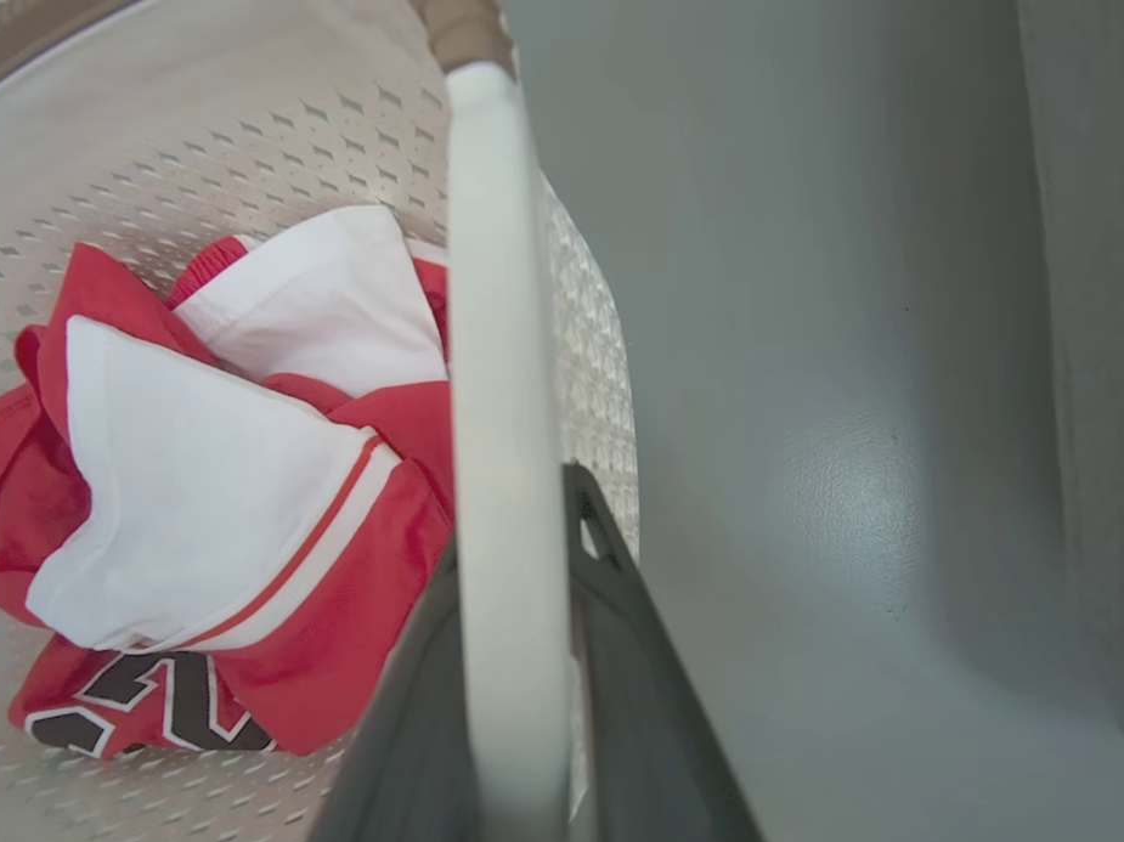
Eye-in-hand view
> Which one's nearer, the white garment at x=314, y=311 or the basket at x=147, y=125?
the basket
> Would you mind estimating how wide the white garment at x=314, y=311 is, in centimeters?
5.1 cm
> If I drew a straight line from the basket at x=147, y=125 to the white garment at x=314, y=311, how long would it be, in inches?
2.7 in
